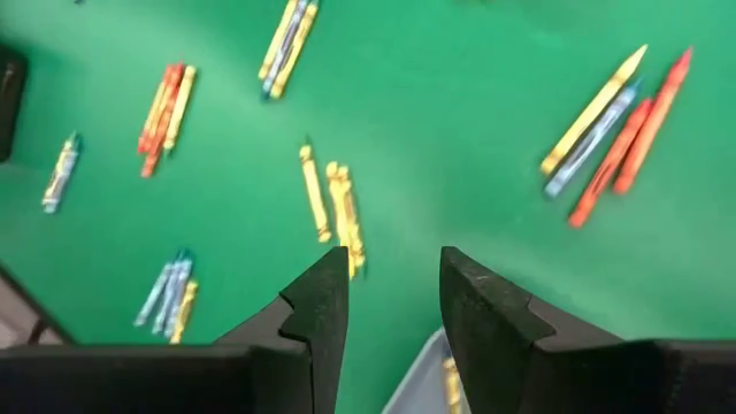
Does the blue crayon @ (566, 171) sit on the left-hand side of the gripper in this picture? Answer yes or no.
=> no
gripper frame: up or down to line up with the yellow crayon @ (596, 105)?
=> up
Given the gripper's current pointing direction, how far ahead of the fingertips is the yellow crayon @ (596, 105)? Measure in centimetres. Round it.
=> ~15 cm
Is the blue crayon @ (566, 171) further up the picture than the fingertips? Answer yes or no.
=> yes
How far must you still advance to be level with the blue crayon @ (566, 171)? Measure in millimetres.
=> ~144 mm
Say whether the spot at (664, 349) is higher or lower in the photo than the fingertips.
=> lower
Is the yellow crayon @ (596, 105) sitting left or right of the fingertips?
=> right
